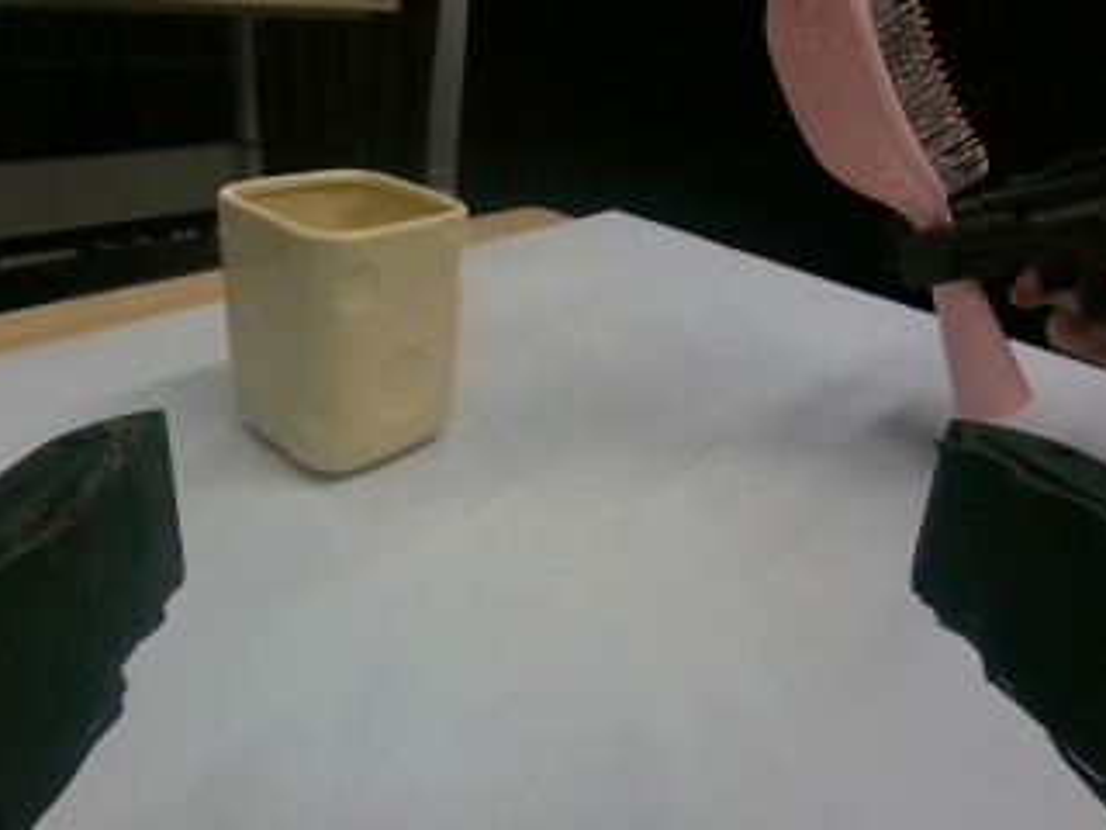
Okay, and how long is the cup @ (x=340, y=312) (cm)? Digits only.

13.9

The cup @ (x=340, y=312) — how wide is it in reality (cm)? Digits only.

9.6

What distance is the brush @ (x=879, y=105) from the camera at (cm)? Digits only.

27.9

